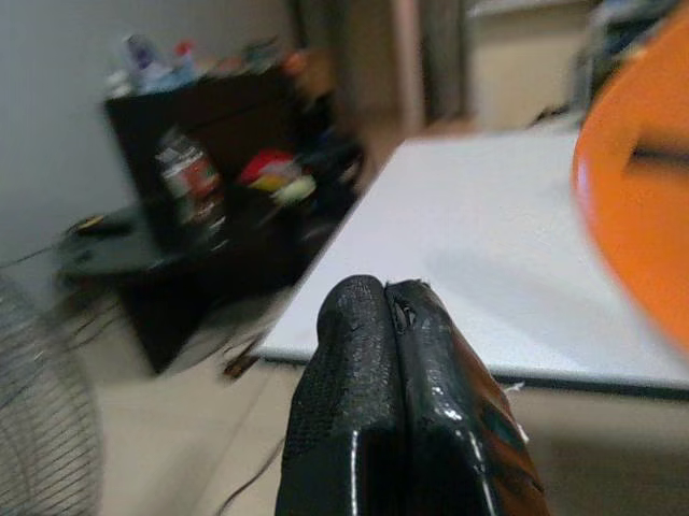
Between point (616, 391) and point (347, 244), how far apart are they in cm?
30.6

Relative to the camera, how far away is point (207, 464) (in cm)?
93.0

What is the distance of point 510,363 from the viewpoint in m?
0.293

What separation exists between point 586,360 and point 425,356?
0.266 metres

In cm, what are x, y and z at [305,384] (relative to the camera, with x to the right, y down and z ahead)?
(-0.6, 1.9, 6.9)

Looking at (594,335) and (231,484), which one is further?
(231,484)

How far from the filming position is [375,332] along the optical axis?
70 mm

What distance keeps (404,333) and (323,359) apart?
1.4 centimetres

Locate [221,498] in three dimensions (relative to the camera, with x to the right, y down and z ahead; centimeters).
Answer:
(-24.6, 46.6, 85.7)

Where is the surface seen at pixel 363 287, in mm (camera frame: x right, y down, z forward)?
(3, 5, 82)

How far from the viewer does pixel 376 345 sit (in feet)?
0.223

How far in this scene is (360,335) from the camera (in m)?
0.070

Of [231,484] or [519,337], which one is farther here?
[231,484]

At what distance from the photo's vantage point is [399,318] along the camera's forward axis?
0.248ft

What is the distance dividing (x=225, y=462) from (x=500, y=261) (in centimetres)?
78.6

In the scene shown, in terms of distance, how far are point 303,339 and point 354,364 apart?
11.61 inches

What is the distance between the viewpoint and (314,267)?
1.537 ft

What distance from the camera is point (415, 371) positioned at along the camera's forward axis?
0.064m

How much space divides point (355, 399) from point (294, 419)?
1.1cm

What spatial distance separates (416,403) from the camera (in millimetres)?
60

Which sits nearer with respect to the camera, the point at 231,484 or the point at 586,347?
the point at 586,347
